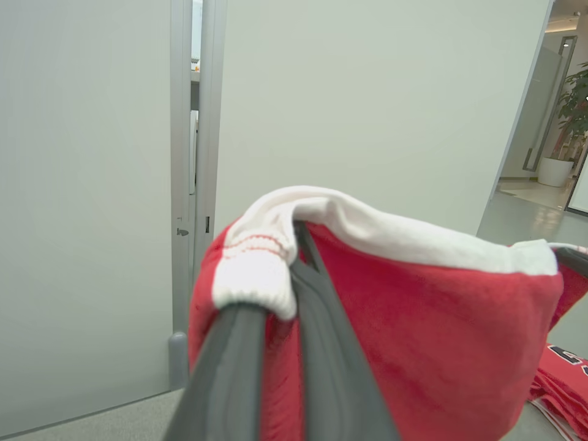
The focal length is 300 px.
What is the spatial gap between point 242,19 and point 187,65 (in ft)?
0.40

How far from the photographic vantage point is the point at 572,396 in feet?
1.32

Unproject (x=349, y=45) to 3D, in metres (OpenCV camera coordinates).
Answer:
(0.111, -0.349, 0.590)

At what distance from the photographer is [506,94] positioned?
900mm

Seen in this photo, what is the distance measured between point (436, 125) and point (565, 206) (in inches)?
162.48

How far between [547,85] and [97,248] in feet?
18.30

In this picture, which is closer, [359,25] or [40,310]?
[40,310]

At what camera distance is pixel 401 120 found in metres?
0.73

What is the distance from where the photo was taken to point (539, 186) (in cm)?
460.3

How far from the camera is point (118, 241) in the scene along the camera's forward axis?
50.5 cm

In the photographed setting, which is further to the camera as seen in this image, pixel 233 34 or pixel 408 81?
pixel 408 81

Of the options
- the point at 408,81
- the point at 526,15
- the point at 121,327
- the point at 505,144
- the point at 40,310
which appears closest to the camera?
the point at 40,310

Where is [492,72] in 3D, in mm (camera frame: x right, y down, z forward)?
(543, -406, 832)

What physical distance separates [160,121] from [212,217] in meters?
0.20

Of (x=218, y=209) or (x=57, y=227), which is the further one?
(x=218, y=209)

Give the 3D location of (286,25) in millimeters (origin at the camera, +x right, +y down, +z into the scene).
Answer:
(-12, -347, 516)

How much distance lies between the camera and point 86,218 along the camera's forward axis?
0.47 metres

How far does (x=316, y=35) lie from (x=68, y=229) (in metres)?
0.56

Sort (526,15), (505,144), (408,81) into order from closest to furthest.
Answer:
(408,81)
(526,15)
(505,144)

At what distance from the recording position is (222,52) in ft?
1.58

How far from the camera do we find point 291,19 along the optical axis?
516mm

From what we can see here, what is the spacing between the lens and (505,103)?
0.91 metres

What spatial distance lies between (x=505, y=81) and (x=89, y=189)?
108.8 centimetres
